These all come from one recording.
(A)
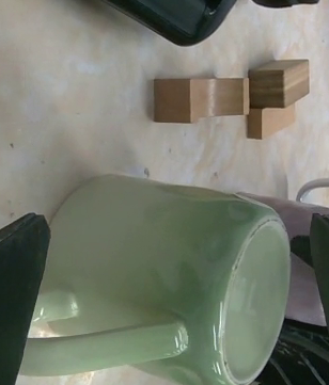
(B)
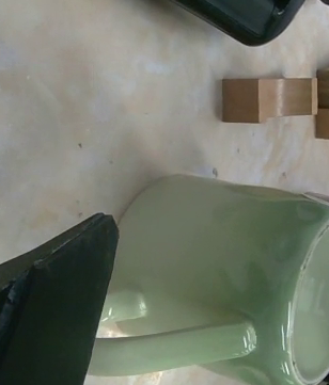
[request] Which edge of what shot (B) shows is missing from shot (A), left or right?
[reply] left
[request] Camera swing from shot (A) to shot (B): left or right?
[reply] left
